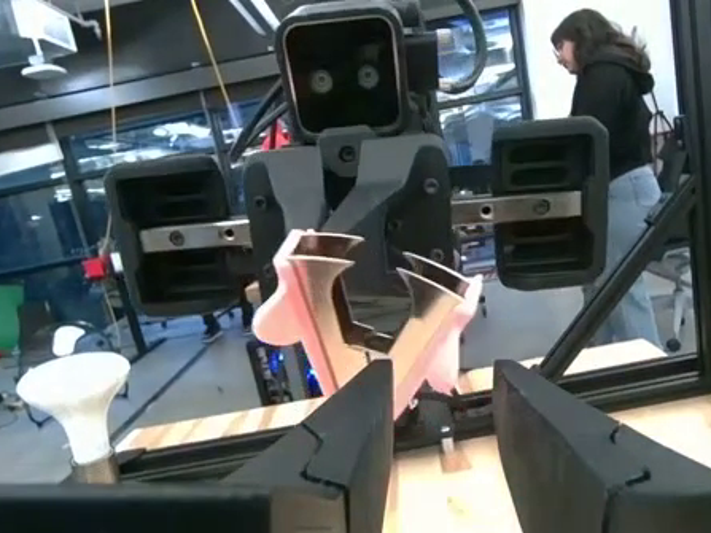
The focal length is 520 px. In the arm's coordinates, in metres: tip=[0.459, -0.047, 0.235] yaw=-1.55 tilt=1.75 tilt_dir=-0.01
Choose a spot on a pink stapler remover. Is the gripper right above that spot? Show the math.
Pink stapler remover: at (303, 315)
Spot straight below the gripper: (446, 380)
Error right in the image ≈ -0.029 m
Error up in the image ≈ 0.009 m
Image right, in the arm's axes = (cos(yaw), sin(yaw)) = (cos(-1.55), sin(-1.55)) = (0.021, -1.000)
Image up, in the arm's axes = (-sin(yaw), cos(yaw)) = (1.000, 0.021)
Move = error right × image right + error up × image up = -0.029 × (0.021, -1.000) + 0.009 × (1.000, 0.021) = (0.008, 0.029) m
New position = tip + move = (0.459, -0.047) + (0.008, 0.029) = (0.467, -0.018) m
Distance to move = √(0.008² + 0.029²) = 0.030 m
Lined up (within 0.02 m)? 0.030 ≥ 0.02, so no
